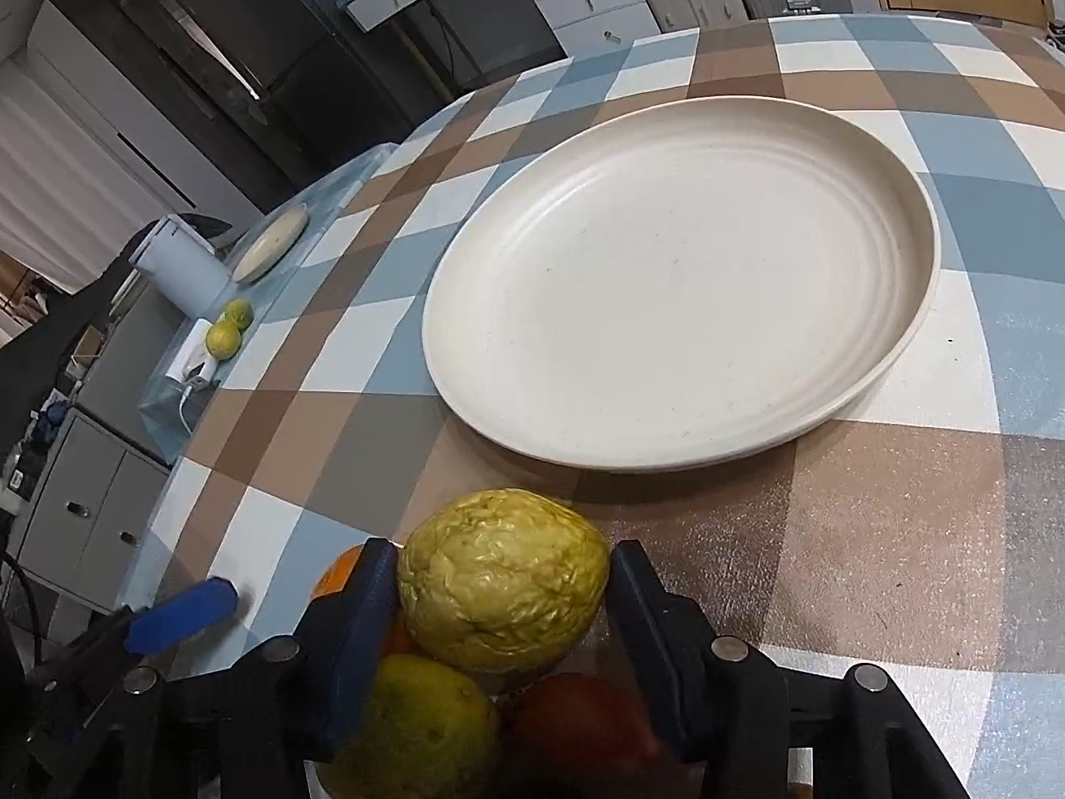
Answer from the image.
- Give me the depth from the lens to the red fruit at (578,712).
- 0.098 metres
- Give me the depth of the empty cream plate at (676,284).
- 0.178 metres
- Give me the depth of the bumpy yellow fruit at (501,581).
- 0.102 metres
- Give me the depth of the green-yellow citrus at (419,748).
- 0.093 metres
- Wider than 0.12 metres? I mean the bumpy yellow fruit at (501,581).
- nope
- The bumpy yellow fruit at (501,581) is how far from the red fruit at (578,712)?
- 0.036 metres
